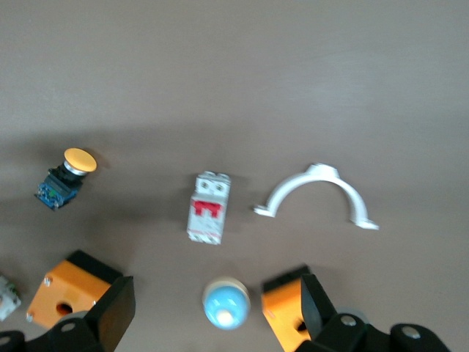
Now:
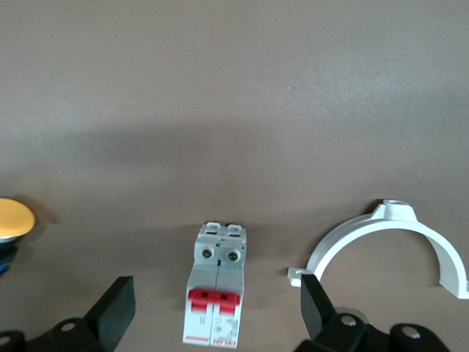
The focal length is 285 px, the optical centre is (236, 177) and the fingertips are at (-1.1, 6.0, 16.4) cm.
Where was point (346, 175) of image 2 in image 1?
[293, 146]
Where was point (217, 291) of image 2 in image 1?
[209, 202]
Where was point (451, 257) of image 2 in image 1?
[357, 201]
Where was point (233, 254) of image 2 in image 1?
[220, 186]
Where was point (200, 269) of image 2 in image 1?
[199, 193]
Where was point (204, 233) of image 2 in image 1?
[202, 175]
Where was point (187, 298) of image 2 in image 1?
[191, 204]
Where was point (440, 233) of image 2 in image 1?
[351, 185]
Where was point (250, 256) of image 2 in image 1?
[231, 196]
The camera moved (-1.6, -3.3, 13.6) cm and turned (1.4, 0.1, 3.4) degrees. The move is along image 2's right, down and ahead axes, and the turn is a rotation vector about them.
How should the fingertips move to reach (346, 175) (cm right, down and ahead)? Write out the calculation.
In image 1: (293, 146)
Lens distortion: small
Without the rotation = (293, 146) rotated by (-1.4, -0.1, -3.4) degrees = (291, 150)
Parallax in x = 291 − 346 = -55 px
Pixels from centre = 291 − 236 = 55 px
Depth = (focal length × move right − pixels from centre × move ahead) ÷ parallax = (285 × (-1.6) − 55 × 13.6) ÷ (-55) = (-456 − 748) ÷ (-55) = -1204 ÷ (-55) = 21.9 cm
Right of the camera = (x − centre x) × depth ÷ focal length = (346 − 236) × 21.9 ÷ 285 = 8.5 cm
Down from the camera = (y − centre y) × depth ÷ focal length = (175 − 177) × 21.9 ÷ 285 = -0.2 cm
Offset = (right, down, depth) − fingertips = (8.5, -0.2, 21.9) − (-1.1, 6.0, 16.4) = (9.6, -6.2, 5.5) cm
Would closing now pinch that exact spot? no
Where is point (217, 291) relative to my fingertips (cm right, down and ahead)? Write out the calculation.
In image 1: (209, 202)
Lens distortion: small
Without the rotation = (209, 202) rotated by (-1.4, -0.1, -3.4) degrees = (210, 211)
Parallax in y = 211 − 291 = -80 px
Pixels from centre = 211 − 177 = 34 px
Depth = (focal length × move down − pixels from centre × move ahead) ÷ parallax = (285 × (-3.3) − 34 × 13.6) ÷ (-80) = (-940.5 − 462.4) ÷ (-80) = -1402.9 ÷ (-80) = 17.5 cm
Right of the camera = (x − centre x) × depth ÷ focal length = (217 − 236) × 17.5 ÷ 285 = -1.2 cm
Down from the camera = (y − centre y) × depth ÷ focal length = (291 − 177) × 17.5 ÷ 285 = 7.0 cm
Offset = (right, down, depth) − fingertips = (-1.2, 7.0, 17.5) − (-1.1, 6.0, 16.4) = (-0.1, 1.0, 1.1) cm
Would closing now pinch that exact spot? maybe
